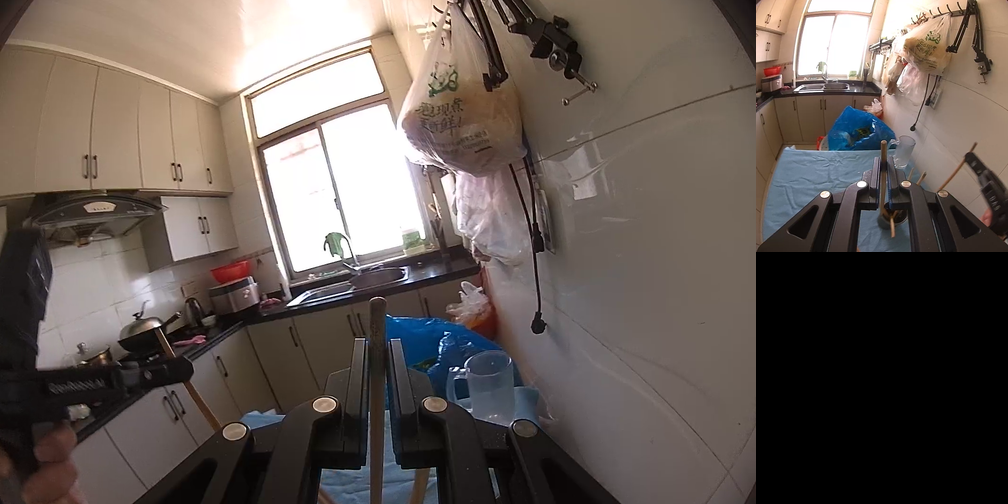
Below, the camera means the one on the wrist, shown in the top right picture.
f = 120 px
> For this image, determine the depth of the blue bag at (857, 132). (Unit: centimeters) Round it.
~87 centimeters
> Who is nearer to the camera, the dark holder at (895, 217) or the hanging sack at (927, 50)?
the dark holder
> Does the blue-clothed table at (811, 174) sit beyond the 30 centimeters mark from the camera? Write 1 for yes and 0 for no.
1
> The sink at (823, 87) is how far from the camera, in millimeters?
~1379 millimeters
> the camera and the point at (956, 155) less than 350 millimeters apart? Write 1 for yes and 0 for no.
0
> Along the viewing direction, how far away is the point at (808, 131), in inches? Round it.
~55 inches
